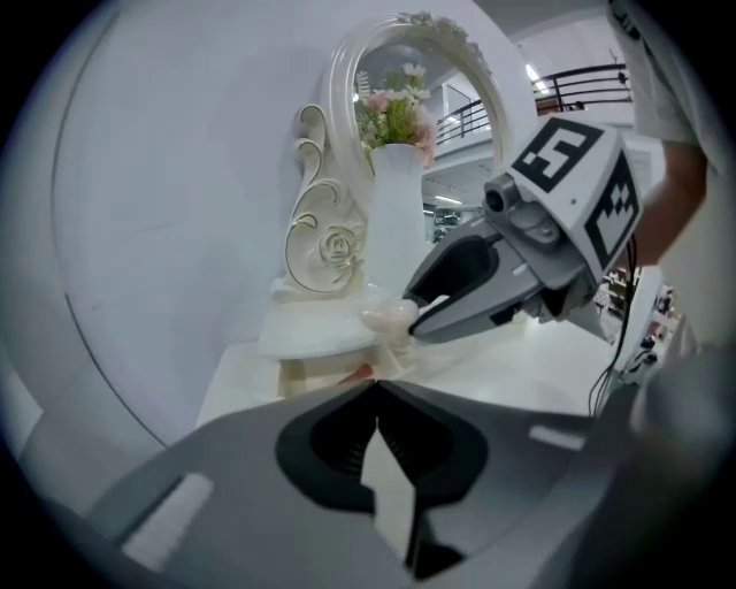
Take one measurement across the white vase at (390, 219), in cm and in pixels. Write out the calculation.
Actual span: about 7.7 cm
Edge pixels: (368, 218), (425, 221)
Apparent span = sqrt((425 - 368)^2 + (221 - 218)^2) = 57 px
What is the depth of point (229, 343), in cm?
30.7
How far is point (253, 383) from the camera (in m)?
0.229
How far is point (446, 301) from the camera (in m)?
0.123
